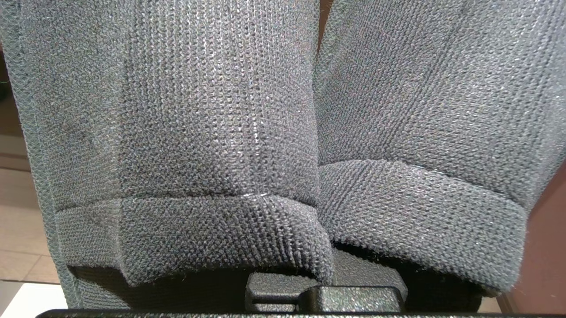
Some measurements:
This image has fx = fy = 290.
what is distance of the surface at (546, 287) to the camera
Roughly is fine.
The surface at (546, 287) sits about 62 centimetres away.

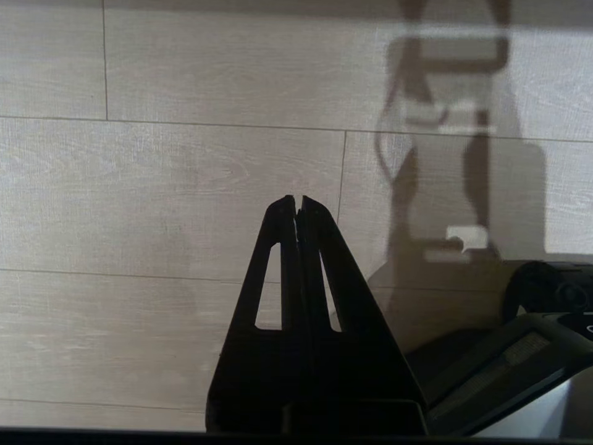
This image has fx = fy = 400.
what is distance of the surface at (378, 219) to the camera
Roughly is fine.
The surface at (378, 219) sits about 52 centimetres away.

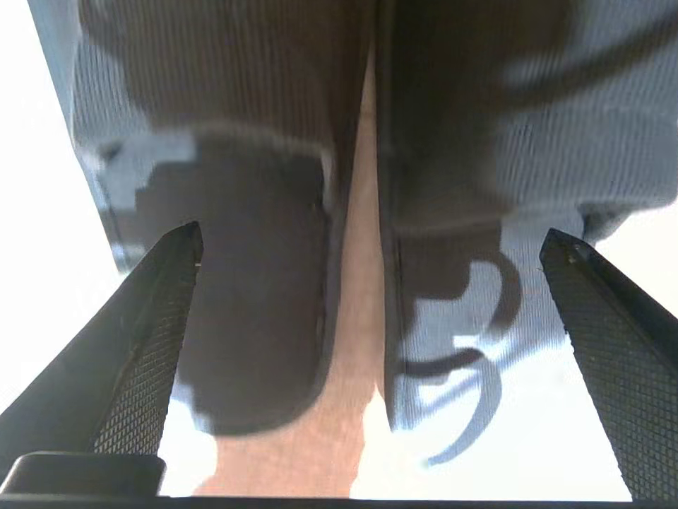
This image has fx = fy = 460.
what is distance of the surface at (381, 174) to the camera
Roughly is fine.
The surface at (381, 174) sits about 17 centimetres away.

